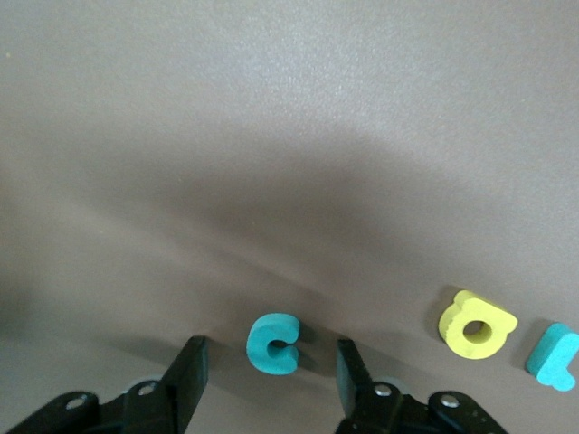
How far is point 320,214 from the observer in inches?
5.32

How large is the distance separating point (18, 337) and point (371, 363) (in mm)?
155

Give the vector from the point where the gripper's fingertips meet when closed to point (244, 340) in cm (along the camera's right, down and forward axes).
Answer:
(-1.0, -1.1, -1.5)

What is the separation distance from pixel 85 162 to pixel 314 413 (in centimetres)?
14.4

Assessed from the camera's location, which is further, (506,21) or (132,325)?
(132,325)

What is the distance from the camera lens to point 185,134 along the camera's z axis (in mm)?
129

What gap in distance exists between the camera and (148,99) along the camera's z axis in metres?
0.126

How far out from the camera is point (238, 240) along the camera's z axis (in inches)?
5.46

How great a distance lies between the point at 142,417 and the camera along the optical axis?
0.093 m

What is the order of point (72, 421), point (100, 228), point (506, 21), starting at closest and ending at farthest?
point (72, 421) → point (506, 21) → point (100, 228)

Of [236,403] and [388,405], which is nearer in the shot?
[388,405]

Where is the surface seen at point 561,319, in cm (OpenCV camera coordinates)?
(11.1, 4.1, 14.3)

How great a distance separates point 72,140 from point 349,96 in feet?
0.342

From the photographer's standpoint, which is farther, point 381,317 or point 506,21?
point 381,317

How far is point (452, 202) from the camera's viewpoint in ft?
0.434

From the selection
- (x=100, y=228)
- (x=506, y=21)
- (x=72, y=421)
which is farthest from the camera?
(x=100, y=228)

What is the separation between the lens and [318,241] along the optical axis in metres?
0.138

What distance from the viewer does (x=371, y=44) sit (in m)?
0.120

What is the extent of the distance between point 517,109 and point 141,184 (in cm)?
14.0

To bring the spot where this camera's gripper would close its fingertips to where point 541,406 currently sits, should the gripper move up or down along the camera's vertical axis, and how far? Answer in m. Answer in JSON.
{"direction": "down", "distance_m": 0.020}

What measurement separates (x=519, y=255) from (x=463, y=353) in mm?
46

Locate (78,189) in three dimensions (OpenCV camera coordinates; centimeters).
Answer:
(-8.3, -1.2, 13.5)

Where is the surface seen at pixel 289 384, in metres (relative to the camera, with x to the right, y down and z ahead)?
(-0.001, 0.073, 0.154)

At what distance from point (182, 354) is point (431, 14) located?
0.505 feet

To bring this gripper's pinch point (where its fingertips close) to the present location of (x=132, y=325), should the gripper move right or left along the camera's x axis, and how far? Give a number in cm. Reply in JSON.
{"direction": "left", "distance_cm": 5.8}

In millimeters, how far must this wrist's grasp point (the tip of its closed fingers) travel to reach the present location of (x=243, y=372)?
16

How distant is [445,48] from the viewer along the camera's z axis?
0.119 m
